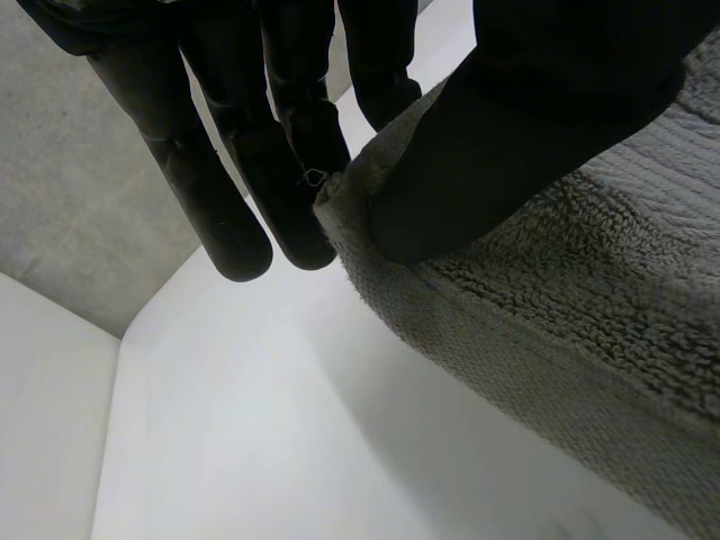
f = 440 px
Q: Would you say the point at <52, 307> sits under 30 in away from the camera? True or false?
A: true
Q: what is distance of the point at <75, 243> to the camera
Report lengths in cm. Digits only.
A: 56.2
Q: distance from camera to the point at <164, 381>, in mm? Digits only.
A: 429
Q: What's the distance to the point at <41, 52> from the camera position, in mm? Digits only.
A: 484
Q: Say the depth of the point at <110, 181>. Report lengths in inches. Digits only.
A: 21.8
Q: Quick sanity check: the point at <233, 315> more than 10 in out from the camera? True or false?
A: true
